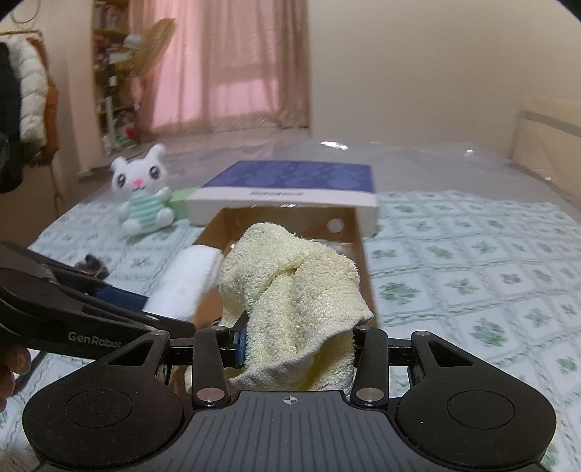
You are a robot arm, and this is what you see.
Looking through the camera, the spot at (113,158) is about 138.9 centimetres away.
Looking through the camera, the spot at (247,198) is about 46.9 centimetres away.
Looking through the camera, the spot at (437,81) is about 100.5 centimetres away.
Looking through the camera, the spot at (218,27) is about 146.7 centimetres away.
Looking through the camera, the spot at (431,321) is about 28.1 centimetres away.
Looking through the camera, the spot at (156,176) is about 48.5 centimetres away.
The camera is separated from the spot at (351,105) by 112.5 centimetres.
